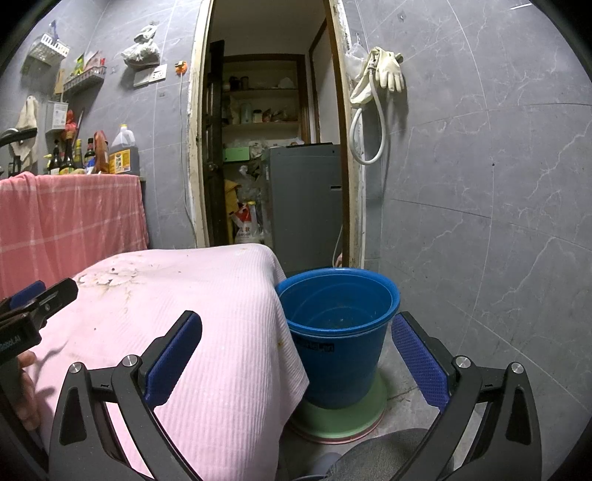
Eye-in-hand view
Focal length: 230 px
<question>Determine the additional camera distance of the surface at 423,276 over the surface at 254,245. Tell me briefly.</question>
<answer>It's 0.227 m farther away.</answer>
<question>Determine the additional camera distance of the surface at 251,158 over the surface at 147,135. Tell me briefly.</question>
<answer>It's 1.163 m farther away.</answer>
<question>Determine the additional camera distance of the surface at 259,173 over the surface at 212,340. Tell me briefly.</question>
<answer>It's 1.549 m farther away.</answer>
<question>Estimate how far from the lens the surface at 316,288 is. Tell me briefly.</question>
<answer>I'd estimate 0.573 m.</answer>
<question>Judging from the image, how far is the surface at 212,340 from the surface at 316,288? Tell me briefly.</question>
<answer>Roughly 0.396 m in a straight line.</answer>
<question>Distance of the surface at 251,158 relative to the surface at 254,245? Tell me briefly.</question>
<answer>My estimate is 1.619 m.</answer>
